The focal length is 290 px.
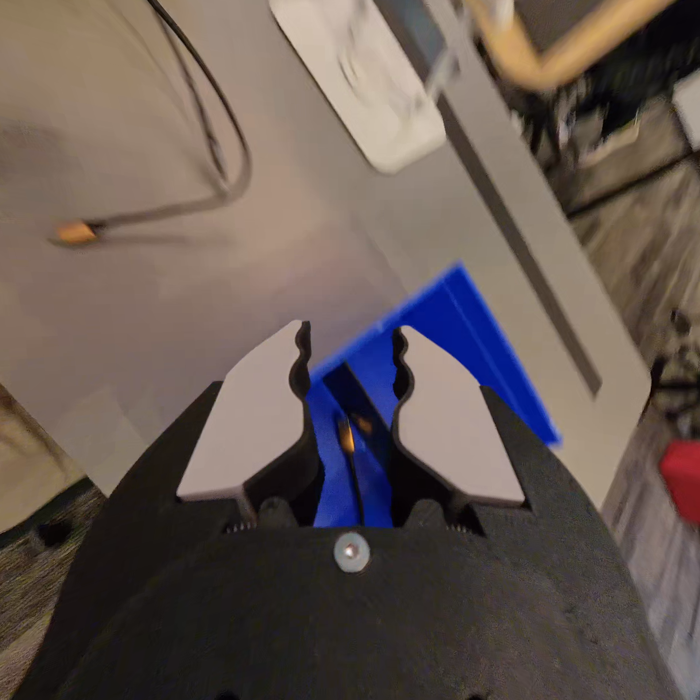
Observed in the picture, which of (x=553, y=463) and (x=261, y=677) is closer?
(x=261, y=677)

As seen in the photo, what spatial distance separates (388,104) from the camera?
393 millimetres

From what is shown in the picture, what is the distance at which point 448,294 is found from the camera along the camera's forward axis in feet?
0.97

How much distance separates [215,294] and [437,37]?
21.58 inches

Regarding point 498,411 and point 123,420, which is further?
point 123,420

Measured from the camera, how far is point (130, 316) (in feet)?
0.81

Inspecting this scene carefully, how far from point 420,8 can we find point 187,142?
0.46m

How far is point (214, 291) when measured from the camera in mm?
276

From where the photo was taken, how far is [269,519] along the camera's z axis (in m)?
0.06

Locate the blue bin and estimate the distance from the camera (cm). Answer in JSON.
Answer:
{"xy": [447, 322], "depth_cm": 31.7}

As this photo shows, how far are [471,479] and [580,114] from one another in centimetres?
268.3

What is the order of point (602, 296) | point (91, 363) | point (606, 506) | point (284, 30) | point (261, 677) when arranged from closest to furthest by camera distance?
point (261, 677) < point (91, 363) < point (284, 30) < point (602, 296) < point (606, 506)

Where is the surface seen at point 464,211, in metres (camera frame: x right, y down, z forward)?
(0.170, -0.207, 0.438)

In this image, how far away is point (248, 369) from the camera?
0.316ft

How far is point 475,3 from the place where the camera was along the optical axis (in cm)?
24.5

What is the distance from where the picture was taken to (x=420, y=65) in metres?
0.44

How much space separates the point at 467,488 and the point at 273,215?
321 mm

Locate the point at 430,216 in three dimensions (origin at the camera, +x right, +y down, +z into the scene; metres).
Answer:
(0.112, -0.185, 0.408)
